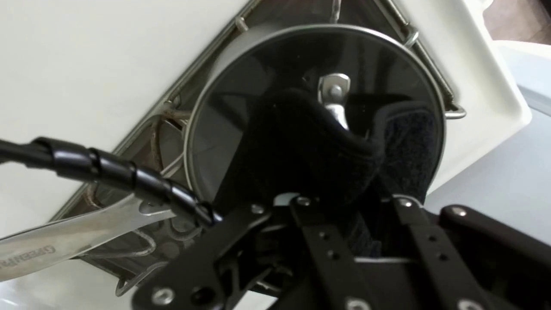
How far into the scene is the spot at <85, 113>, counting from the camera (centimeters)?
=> ~29.7 cm
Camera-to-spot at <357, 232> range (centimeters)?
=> ~15.4 cm
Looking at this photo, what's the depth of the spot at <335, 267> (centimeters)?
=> ~8.2 cm
